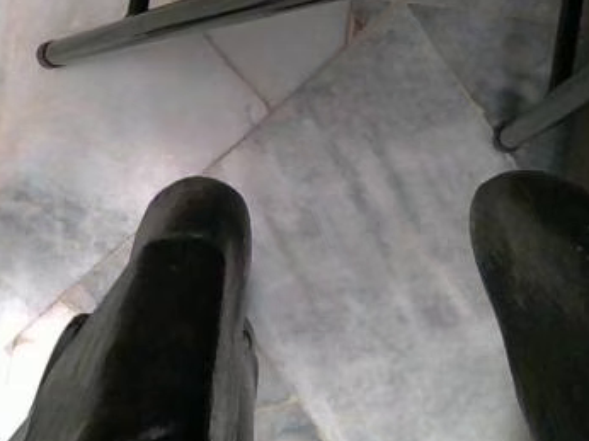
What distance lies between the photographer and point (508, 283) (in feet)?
0.31

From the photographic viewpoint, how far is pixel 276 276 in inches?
26.05

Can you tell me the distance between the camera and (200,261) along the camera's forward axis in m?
0.08

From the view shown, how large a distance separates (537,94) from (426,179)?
0.14m

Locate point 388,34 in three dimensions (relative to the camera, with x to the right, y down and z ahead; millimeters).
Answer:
(92, -180, 660)

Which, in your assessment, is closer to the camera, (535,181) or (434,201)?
(535,181)

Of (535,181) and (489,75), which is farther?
(489,75)

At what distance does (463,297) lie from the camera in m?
0.68

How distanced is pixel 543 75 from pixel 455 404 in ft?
1.09

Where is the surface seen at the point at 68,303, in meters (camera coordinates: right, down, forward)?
(-0.209, 0.077, 0.634)

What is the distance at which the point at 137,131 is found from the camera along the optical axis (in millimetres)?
631

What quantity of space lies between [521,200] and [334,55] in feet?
1.91

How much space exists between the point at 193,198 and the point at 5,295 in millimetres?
593

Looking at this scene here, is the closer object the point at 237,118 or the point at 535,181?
the point at 535,181

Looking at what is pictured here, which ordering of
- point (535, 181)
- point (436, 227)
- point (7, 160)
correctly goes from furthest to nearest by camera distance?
point (436, 227) → point (7, 160) → point (535, 181)

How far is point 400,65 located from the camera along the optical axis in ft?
2.18

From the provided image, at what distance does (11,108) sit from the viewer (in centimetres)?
61.4

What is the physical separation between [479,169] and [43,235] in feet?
1.38

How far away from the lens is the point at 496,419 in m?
0.69

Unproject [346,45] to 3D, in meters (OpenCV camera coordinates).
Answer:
(0.050, -0.169, 0.655)

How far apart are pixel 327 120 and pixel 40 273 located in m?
0.30

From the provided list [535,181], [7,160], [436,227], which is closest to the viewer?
[535,181]

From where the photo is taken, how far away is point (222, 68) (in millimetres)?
639
